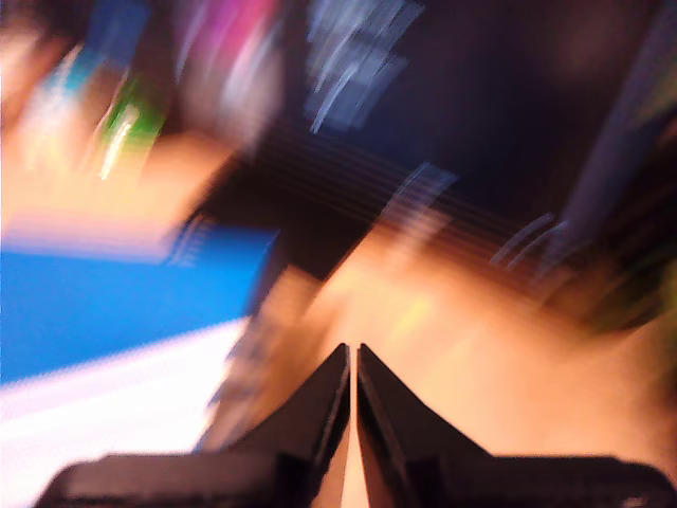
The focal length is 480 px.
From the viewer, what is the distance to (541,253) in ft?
1.027

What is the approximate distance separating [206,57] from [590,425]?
42.8 cm

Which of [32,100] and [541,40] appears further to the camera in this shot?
[32,100]

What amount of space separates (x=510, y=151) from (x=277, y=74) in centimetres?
17.6

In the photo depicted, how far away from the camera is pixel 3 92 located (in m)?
0.623

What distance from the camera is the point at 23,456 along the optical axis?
0.263 m

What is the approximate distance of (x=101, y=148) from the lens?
621 mm

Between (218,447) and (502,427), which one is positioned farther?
(502,427)

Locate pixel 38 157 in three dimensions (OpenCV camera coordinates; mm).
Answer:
(-378, -120, 597)

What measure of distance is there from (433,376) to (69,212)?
445 millimetres

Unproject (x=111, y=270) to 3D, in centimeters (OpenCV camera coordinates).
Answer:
(-16.8, 1.2, 34.9)

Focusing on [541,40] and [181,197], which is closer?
[541,40]

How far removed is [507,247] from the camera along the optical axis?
1.063ft

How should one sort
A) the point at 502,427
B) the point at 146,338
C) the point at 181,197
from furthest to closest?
1. the point at 181,197
2. the point at 502,427
3. the point at 146,338

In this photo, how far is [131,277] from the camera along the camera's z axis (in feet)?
1.131

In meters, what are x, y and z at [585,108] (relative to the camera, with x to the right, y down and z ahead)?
(0.123, -0.075, 0.248)

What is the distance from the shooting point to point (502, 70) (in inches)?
10.26

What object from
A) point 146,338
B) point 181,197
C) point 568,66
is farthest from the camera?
point 181,197

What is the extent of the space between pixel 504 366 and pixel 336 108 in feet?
0.874

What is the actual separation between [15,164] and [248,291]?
46.7 cm

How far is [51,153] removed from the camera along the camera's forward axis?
58.9 centimetres

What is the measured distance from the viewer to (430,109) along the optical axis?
0.980 ft

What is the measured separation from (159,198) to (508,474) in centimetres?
58.0
